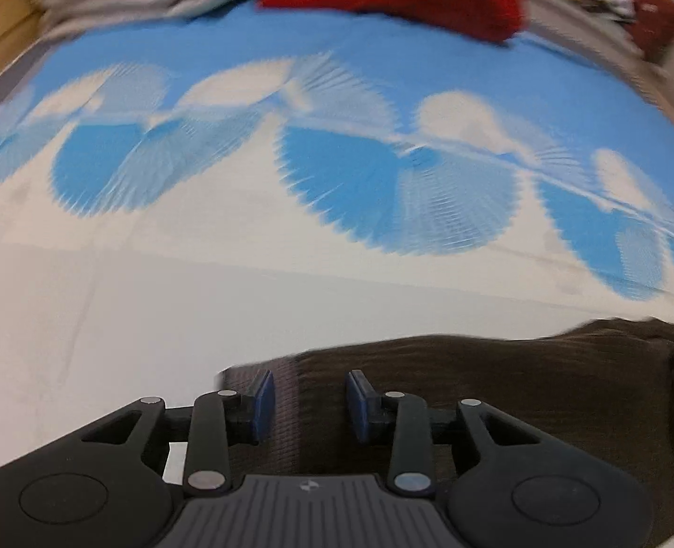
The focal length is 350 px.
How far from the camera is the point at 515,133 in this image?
1.379 feet

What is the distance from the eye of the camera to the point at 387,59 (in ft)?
1.545

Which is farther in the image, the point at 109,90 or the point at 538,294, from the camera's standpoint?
the point at 109,90

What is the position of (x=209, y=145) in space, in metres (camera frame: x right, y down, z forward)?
(-0.132, -0.137, 0.333)

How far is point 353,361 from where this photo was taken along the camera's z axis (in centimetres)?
16.8

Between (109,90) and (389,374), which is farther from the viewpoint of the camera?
(109,90)

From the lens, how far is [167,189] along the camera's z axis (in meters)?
0.300

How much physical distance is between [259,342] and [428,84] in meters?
0.431

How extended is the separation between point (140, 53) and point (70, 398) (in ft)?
1.845

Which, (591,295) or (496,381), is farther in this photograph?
(591,295)

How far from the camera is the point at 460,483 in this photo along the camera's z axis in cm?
5.7

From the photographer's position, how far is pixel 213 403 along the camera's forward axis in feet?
0.305

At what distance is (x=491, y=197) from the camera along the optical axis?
0.344 m

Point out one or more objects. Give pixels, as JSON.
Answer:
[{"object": "red knitted garment", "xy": [416, 2]}]

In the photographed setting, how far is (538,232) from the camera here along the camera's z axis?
0.331m

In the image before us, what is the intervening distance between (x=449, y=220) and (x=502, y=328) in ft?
0.368

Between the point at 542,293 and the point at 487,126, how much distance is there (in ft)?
0.818

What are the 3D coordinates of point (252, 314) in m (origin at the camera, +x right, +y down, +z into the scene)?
(-0.062, 0.030, 0.252)
